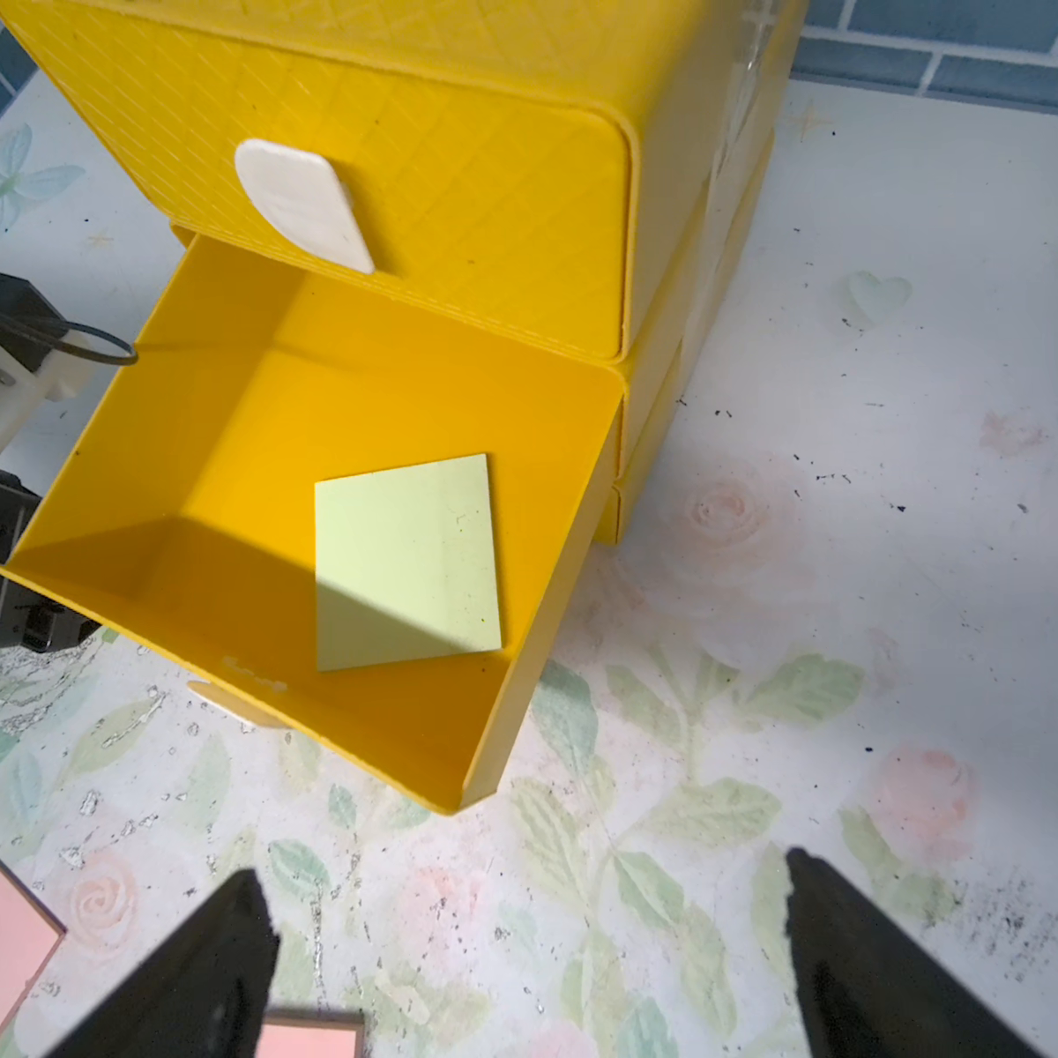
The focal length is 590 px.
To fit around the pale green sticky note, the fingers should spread 76 mm.
